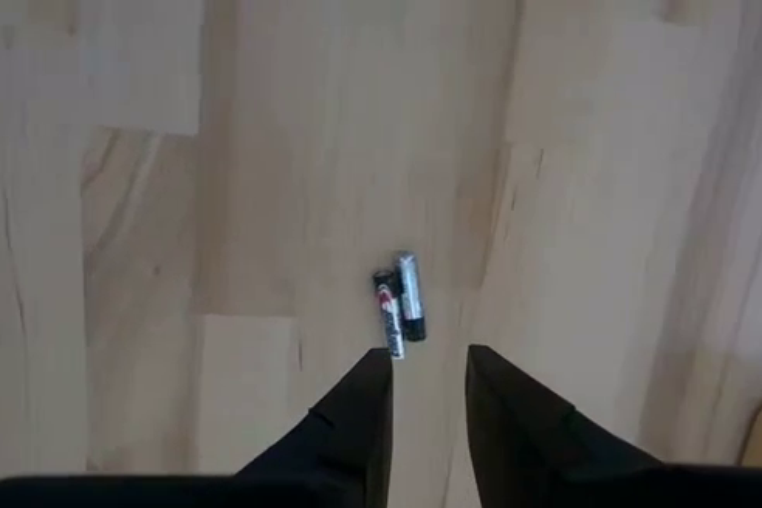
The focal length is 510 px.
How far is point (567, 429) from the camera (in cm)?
6.7
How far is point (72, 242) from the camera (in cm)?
21.6
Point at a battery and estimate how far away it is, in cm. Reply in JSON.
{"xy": [384, 279], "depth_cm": 23.8}
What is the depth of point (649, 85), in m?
0.245
